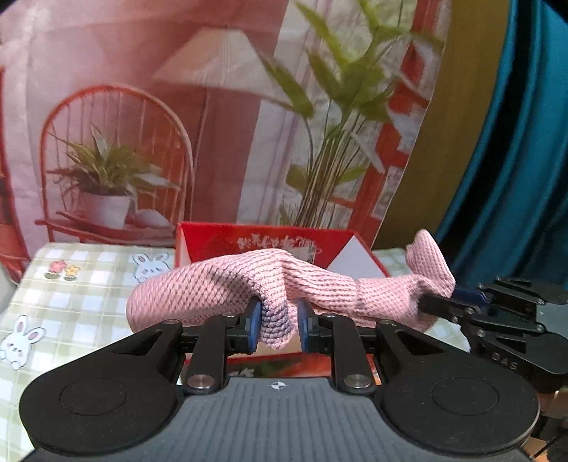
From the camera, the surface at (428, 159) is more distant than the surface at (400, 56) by 0.172 m.
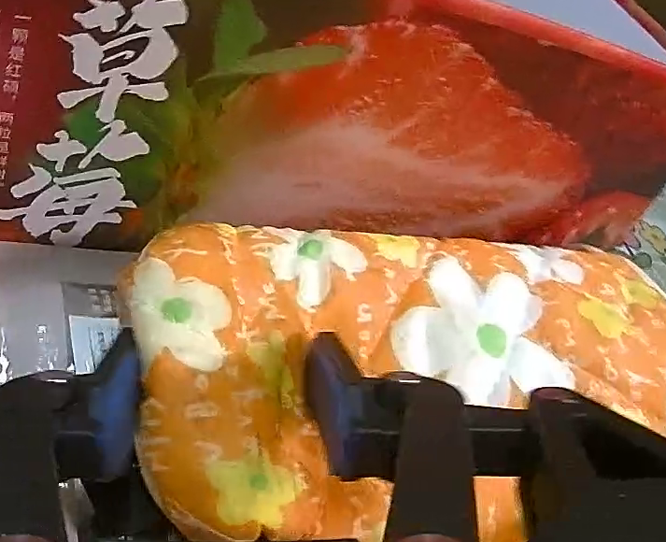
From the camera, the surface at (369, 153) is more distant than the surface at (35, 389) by 0.113 m.
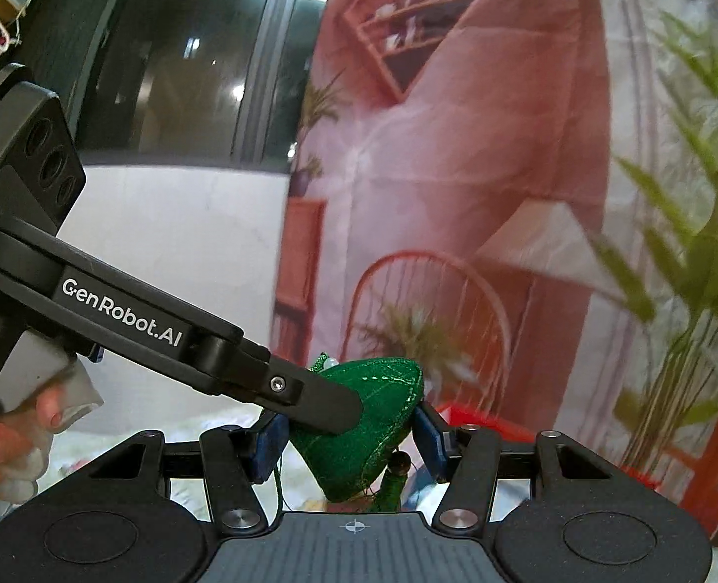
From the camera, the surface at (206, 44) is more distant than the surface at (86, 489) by 1.141 m.
